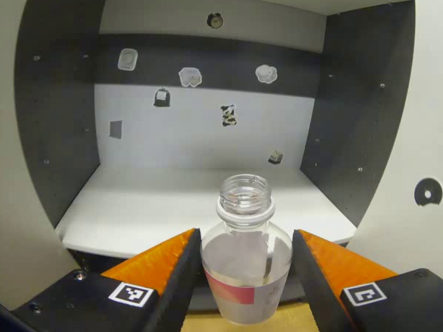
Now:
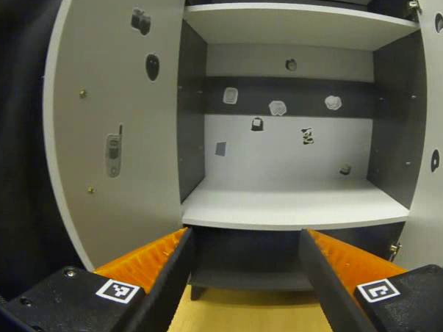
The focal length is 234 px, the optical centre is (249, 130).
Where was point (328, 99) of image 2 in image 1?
[259, 69]
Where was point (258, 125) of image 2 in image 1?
[164, 100]
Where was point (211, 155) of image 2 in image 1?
[104, 137]
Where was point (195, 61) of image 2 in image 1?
[84, 15]
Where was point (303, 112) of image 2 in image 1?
[225, 84]
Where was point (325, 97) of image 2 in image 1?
[256, 66]
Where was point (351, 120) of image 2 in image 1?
[287, 98]
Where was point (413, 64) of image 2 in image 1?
[389, 41]
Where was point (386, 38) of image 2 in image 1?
[356, 2]
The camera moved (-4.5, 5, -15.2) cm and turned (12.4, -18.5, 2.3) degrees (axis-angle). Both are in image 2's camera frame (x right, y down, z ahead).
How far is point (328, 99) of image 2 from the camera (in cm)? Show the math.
Same point in image 1: (259, 69)
Lens distortion: too large to triangulate
Estimated depth ~ 61.0 cm
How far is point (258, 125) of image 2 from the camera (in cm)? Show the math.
Same point in image 1: (164, 100)
Lens distortion: too large to triangulate
Estimated depth ~ 63.2 cm
